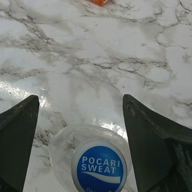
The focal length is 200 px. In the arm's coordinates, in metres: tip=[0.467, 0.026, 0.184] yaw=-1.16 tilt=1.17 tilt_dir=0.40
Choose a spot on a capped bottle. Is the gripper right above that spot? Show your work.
Capped bottle: at (61, 152)
Where the gripper would land: (80, 117)
Error right in the image ≈ -0.030 m
Error up in the image ≈ -0.050 m
Image right, in the arm's axes = (cos(yaw), sin(yaw)) = (cos(-1.16), sin(-1.16)) = (0.399, -0.917)
Image up, in the arm's axes = (-sin(yaw), cos(yaw)) = (0.917, 0.399)
Move = error right × image right + error up × image up = -0.030 × (0.399, -0.917) + (-0.050) × (0.917, 0.399) = (-0.058, 0.008) m
New position = tip + move = (0.467, 0.026) + (-0.058, 0.008) = (0.409, 0.034) m
Length of the move = √((-0.058)² + 0.008²) = 0.059 m
Lined up (within 0.02 m)? 0.059 ≥ 0.02, so no
